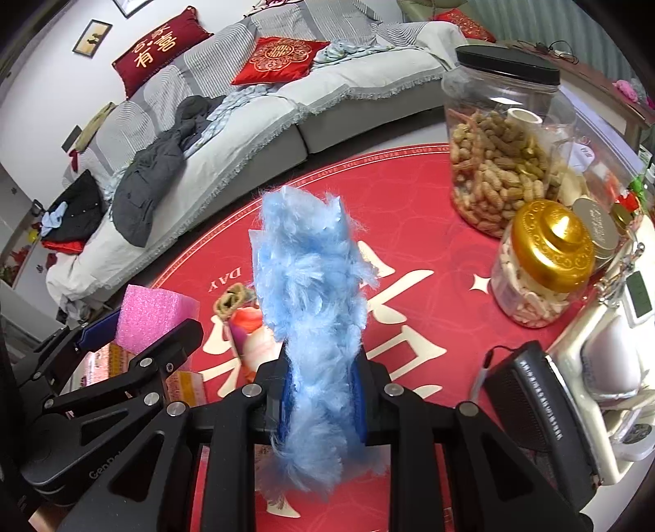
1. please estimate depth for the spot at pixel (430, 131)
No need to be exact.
1057 mm
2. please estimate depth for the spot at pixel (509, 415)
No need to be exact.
135 mm
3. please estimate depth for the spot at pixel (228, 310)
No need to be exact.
252 mm
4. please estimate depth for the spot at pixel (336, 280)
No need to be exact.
99 mm
